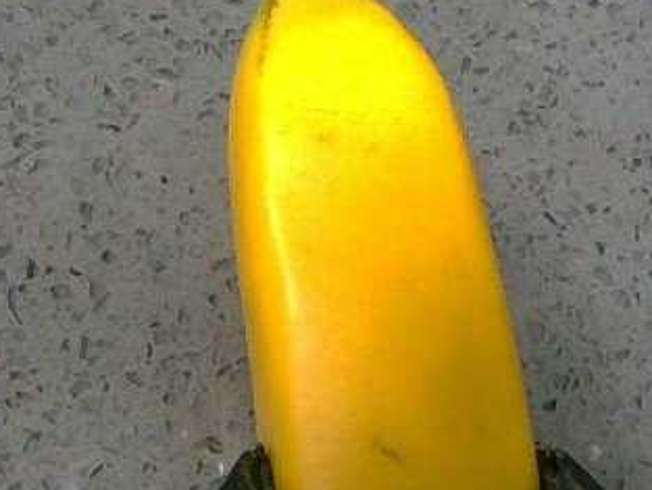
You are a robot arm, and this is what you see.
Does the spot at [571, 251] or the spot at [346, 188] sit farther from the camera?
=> The farther one is the spot at [571, 251].
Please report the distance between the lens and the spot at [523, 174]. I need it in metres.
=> Close to 0.152 m.
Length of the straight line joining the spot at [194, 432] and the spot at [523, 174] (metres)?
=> It's about 0.075 m.
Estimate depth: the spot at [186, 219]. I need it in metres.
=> The depth is 0.134 m.
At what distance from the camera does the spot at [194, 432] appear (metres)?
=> The camera is 0.123 m from the spot at [194, 432].
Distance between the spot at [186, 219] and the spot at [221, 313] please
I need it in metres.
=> Roughly 0.017 m.
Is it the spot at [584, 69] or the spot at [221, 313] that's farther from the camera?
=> The farther one is the spot at [584, 69].
